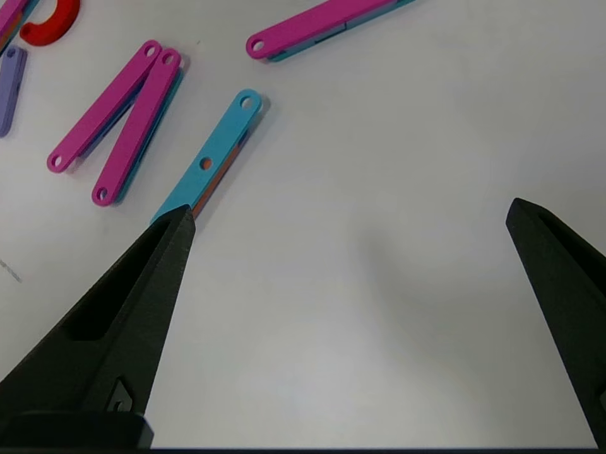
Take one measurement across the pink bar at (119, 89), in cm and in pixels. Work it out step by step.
Actual size ≈ 12.8 cm
Opposite edges: (52, 170), (158, 43)
Apparent size = sqrt((158 - 52)^2 + (170 - 43)^2) = 165 px
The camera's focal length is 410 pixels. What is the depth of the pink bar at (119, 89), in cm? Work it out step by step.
Distance = focal length * actual size / apparent size = 410 * 12.8 / 165 = 31.8 cm
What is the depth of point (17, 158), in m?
0.345
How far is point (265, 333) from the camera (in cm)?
25.0
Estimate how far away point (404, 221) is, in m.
0.243
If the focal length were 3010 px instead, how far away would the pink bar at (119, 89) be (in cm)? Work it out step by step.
Distance = focal length * actual size / apparent size = 3010 * 12.8 / 165 = 233.5 cm
